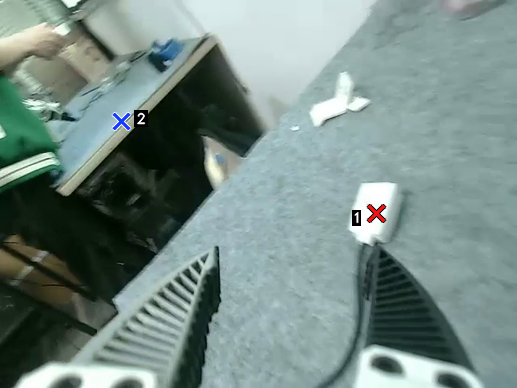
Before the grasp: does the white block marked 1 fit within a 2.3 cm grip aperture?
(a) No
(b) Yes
a
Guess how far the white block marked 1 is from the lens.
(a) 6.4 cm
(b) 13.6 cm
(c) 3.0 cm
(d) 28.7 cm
d
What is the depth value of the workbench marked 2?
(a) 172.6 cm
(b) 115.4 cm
b
